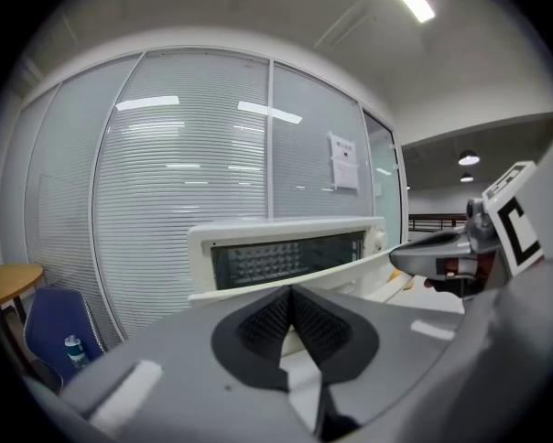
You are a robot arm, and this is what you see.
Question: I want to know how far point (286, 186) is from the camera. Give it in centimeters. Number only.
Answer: 83.8

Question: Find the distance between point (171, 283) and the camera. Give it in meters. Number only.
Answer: 0.610

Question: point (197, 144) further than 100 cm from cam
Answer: No

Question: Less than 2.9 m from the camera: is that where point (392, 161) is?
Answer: Yes

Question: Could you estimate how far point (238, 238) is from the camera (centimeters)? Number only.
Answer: 18.2

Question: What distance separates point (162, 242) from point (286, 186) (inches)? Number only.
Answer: 30.0

